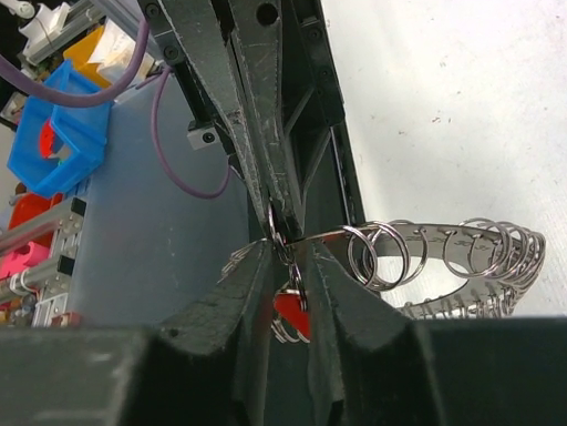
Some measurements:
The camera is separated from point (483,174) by 439 mm.
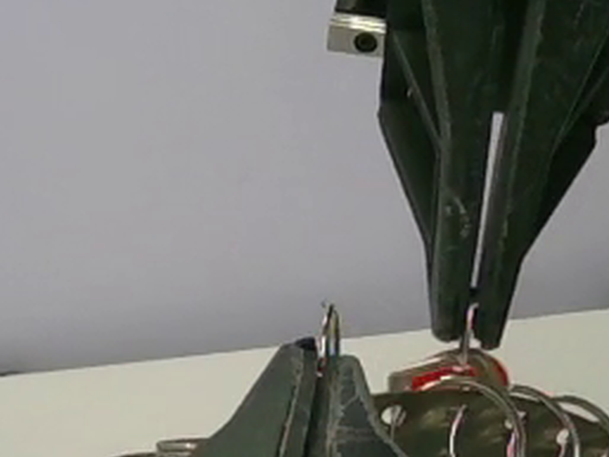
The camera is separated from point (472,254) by 186 mm.
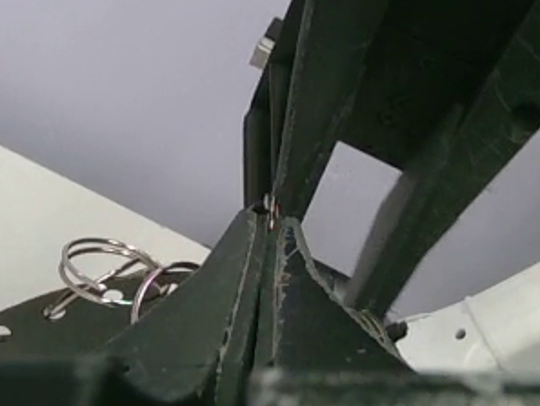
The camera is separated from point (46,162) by 732 mm.
